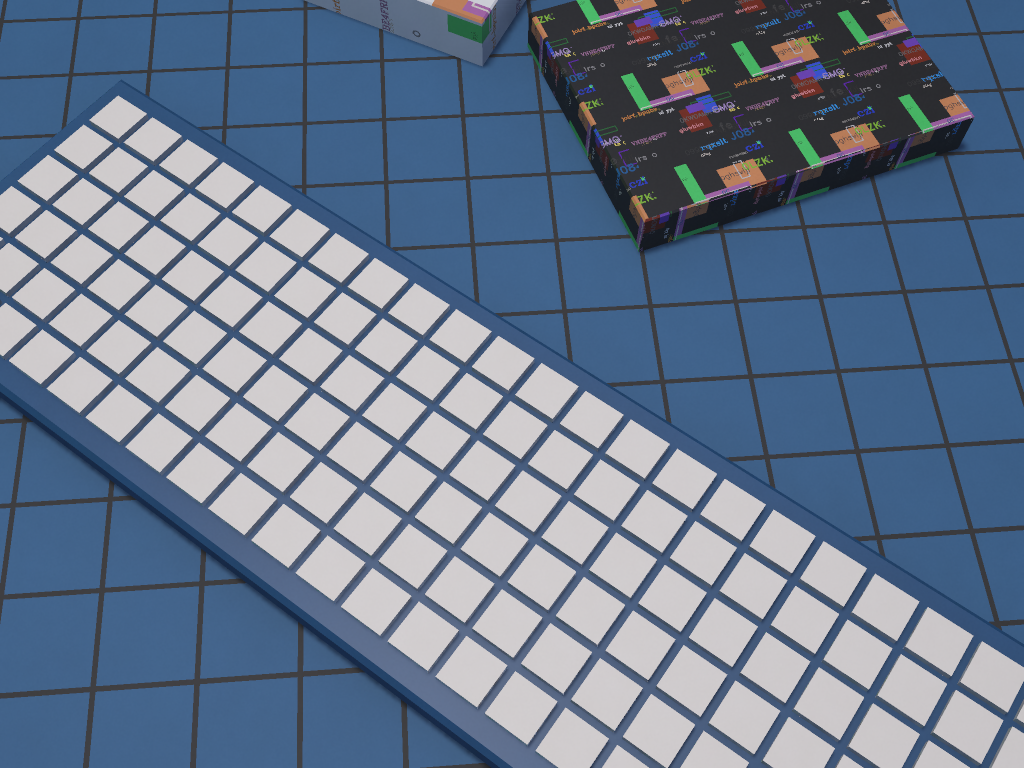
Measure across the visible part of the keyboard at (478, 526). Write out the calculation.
Physical size ~ 13.0 cm
Edges: (381, 683), (579, 366)
Size in the image = sqrt((579 - 381)**2 + (683 - 366)**2) = 374 px
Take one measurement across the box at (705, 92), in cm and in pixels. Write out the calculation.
Physical size ~ 14.8 cm
Edges: (576, 135), (906, 28)
Size in the image = sqrt((906 - 576)**2 + (135 - 28)**2) = 347 px
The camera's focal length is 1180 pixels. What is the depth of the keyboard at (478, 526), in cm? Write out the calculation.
Distance = focal length * physical size / size in the image = 1180 * 13.0 / 374 = 41.0 cm
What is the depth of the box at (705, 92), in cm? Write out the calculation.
Distance = focal length * physical size / size in the image = 1180 * 14.8 / 347 = 50.3 cm
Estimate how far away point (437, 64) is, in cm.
51.0
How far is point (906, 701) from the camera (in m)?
0.36
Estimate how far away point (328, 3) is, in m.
0.52
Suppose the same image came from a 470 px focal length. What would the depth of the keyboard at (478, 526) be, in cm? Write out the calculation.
Distance = focal length * physical size / size in the image = 470 * 13.0 / 374 = 16.3 cm
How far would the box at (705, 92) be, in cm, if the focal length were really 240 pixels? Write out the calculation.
Distance = focal length * physical size / size in the image = 240 * 14.8 / 347 = 10.2 cm
